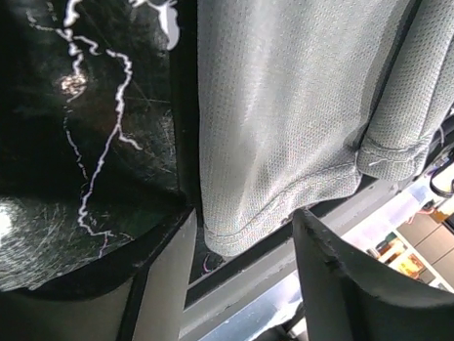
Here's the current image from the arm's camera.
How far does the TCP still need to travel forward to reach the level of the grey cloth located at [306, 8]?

around 0.013 m

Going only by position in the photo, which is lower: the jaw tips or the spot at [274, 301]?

the spot at [274, 301]

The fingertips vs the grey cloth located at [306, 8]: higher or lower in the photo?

lower

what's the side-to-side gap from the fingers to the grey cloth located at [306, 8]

right 0.017 m

